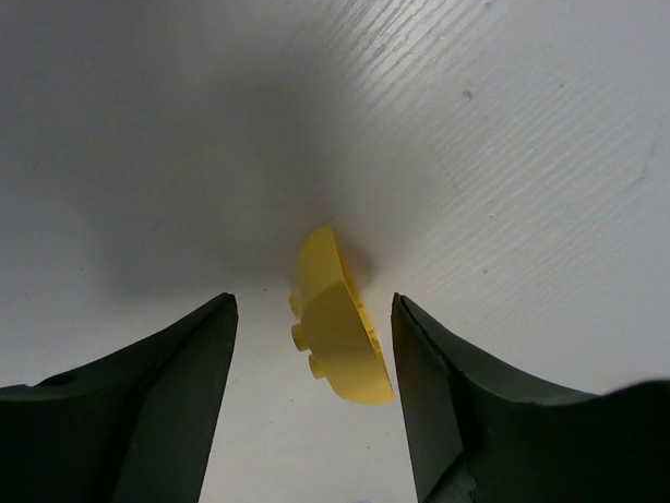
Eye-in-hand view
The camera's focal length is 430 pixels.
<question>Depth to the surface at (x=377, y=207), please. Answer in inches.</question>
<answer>About 5.8in.</answer>
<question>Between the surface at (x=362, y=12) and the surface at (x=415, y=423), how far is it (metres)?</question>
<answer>About 0.107m.</answer>
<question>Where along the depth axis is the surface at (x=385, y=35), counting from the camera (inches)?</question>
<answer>About 4.6in.</answer>
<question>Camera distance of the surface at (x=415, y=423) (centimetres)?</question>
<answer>About 10.6cm.</answer>
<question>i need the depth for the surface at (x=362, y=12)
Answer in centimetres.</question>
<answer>About 11.2cm.</answer>
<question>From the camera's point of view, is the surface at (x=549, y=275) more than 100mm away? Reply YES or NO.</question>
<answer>YES.</answer>
